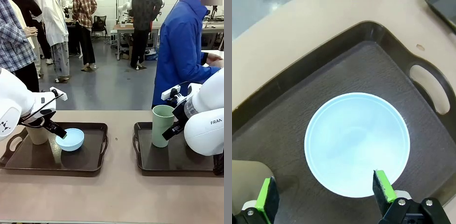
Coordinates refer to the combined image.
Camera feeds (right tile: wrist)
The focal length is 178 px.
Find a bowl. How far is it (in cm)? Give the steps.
Location: (357, 143)
Opposite edges: (310, 170), (403, 119)
Size in pixels = √((403 - 310)² + (170 - 119)²) = 106 px
Physical size ≈ 11.6 cm
Distance from the camera = focal length · physical size / size in pixels = 178 · 11.6 / 106 = 19.5 cm
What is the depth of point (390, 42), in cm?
24.8
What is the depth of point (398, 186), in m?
0.229
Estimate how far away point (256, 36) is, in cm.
29.0
